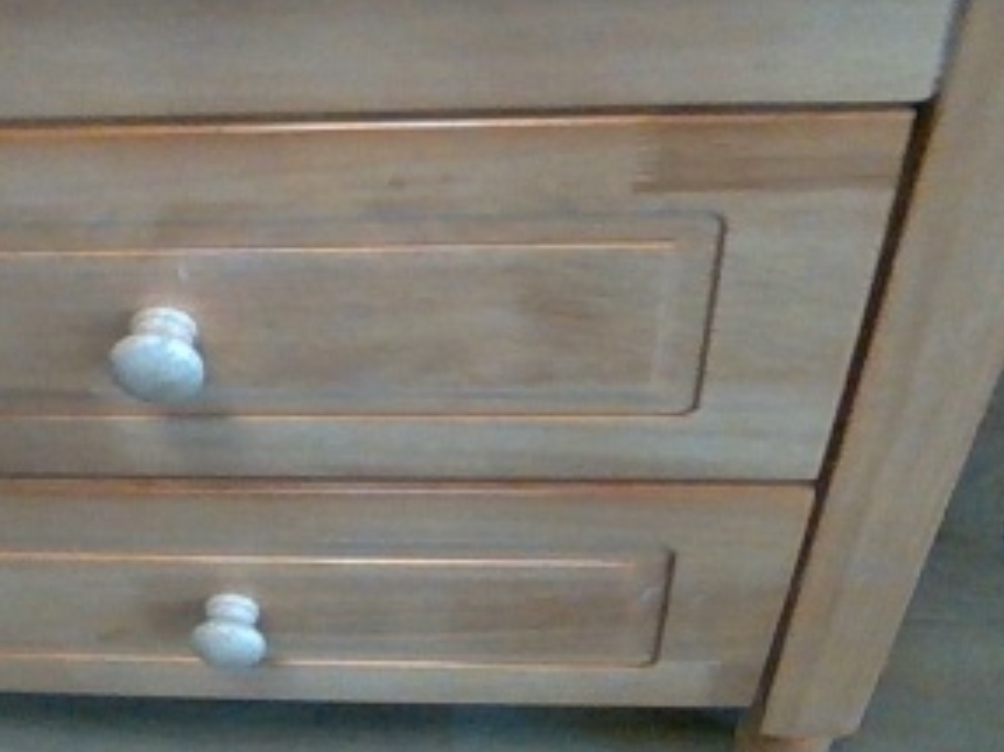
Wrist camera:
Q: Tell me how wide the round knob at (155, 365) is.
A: approximately 23 millimetres
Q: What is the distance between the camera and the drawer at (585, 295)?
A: approximately 356 millimetres
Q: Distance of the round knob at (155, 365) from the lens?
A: approximately 360 millimetres
